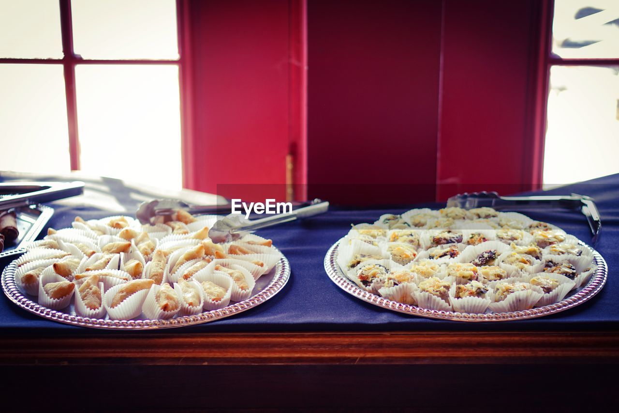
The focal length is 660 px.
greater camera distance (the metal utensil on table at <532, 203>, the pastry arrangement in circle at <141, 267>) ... The metal utensil on table.
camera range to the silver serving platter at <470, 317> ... 81.5 cm.
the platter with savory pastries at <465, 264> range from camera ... 91.8 cm.
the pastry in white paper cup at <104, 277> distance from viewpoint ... 88.5 cm.
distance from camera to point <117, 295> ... 83.8 cm.
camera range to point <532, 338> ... 79.8 cm.
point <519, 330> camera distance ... 81.0 cm.
